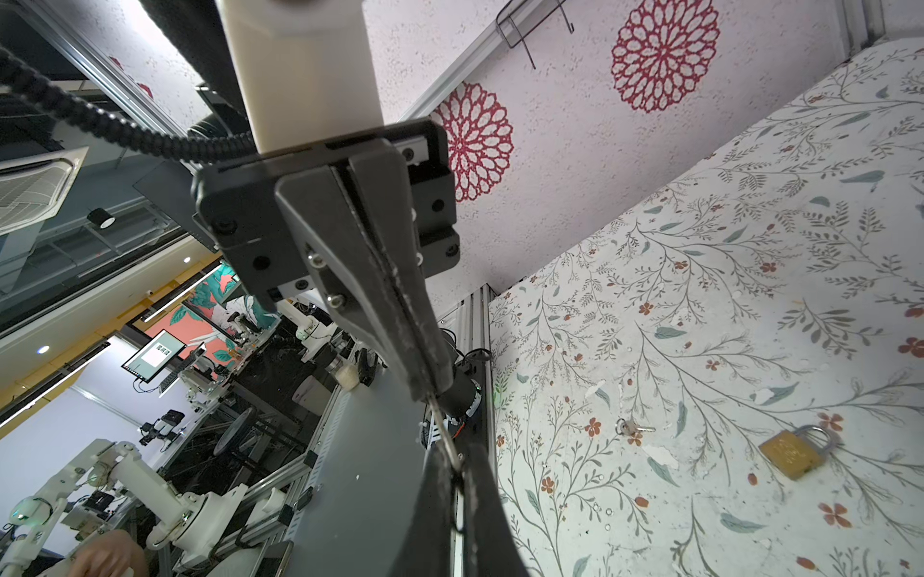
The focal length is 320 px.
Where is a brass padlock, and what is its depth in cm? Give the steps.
Position in the image: (787, 449)
Edges: (774, 464), (827, 431)
Apparent span = sqrt((827 - 774)^2 + (464 - 431)^2) = 62 px
Real span ≈ 4.6 cm
Distance = focal length * real span / apparent span = 320 * 4.6 / 62 = 23.7 cm
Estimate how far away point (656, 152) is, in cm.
62.4
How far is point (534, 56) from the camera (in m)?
0.560
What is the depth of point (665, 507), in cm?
27.3
